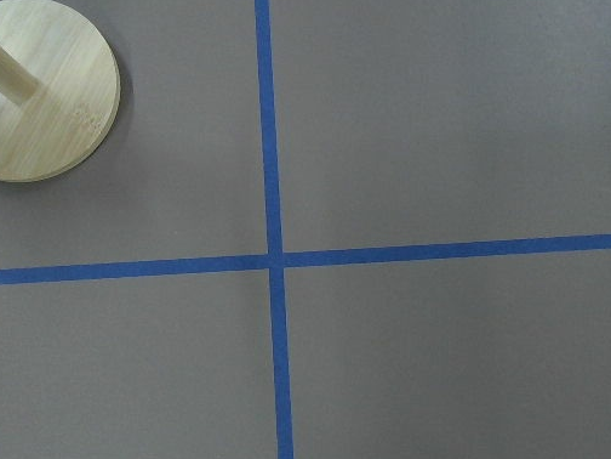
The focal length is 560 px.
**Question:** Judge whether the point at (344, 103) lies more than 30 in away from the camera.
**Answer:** No.

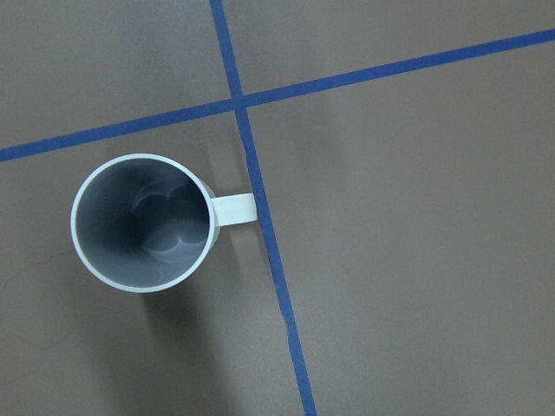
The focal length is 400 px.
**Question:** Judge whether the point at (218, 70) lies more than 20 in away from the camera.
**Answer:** No.

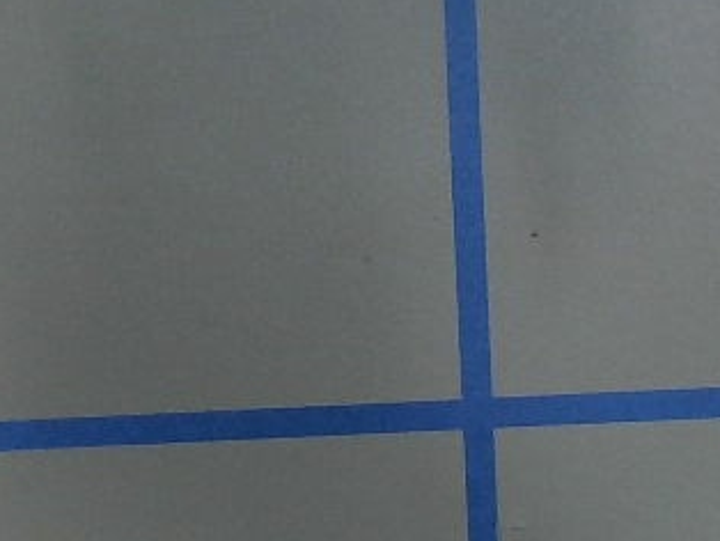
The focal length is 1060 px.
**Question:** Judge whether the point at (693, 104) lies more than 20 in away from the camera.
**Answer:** No.

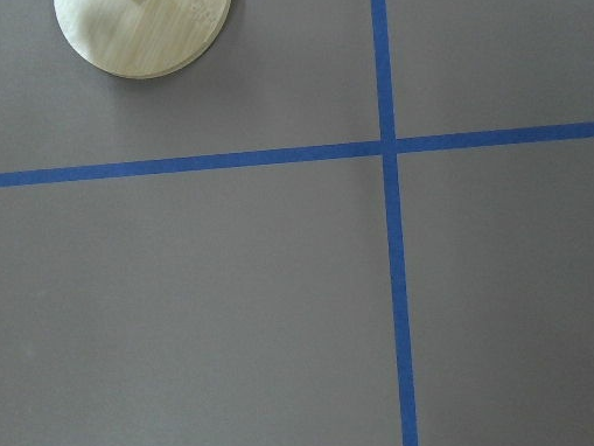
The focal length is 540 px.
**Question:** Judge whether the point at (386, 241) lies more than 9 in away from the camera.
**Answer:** Yes.

